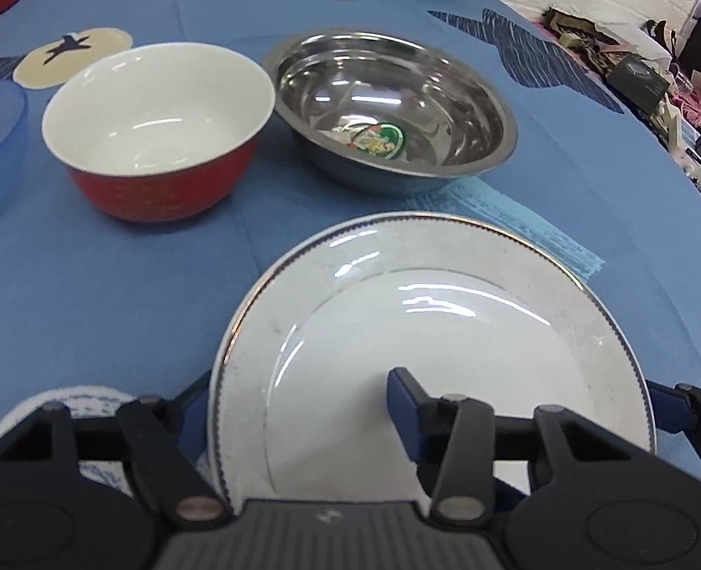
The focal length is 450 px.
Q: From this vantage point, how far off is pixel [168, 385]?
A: 0.161 m
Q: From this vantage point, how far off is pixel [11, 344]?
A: 0.151 m
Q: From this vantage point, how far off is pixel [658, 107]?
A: 0.622 m
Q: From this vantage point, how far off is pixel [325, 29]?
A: 0.249 m
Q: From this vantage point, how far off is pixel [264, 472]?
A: 0.133 m
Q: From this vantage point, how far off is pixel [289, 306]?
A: 0.157 m
